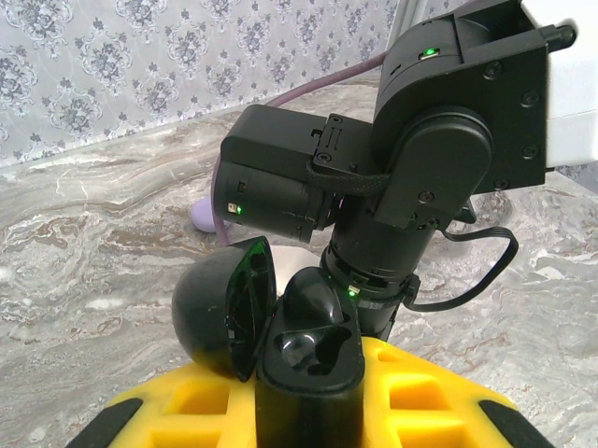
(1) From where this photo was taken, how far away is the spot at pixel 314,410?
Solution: 59mm
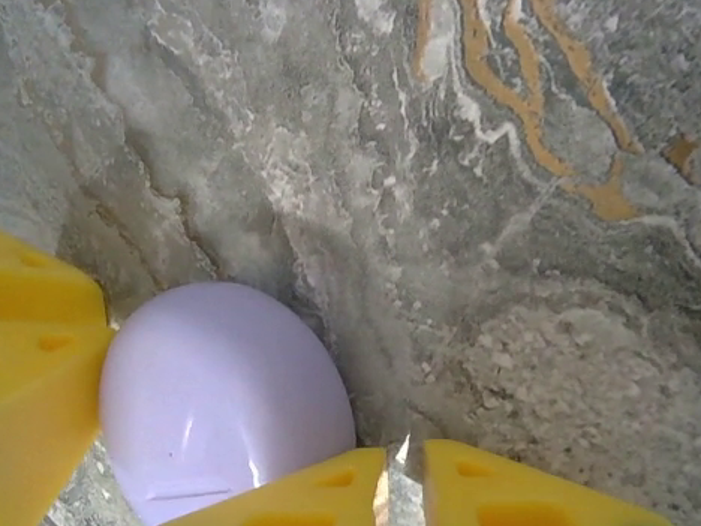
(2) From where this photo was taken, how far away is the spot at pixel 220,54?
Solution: 102mm
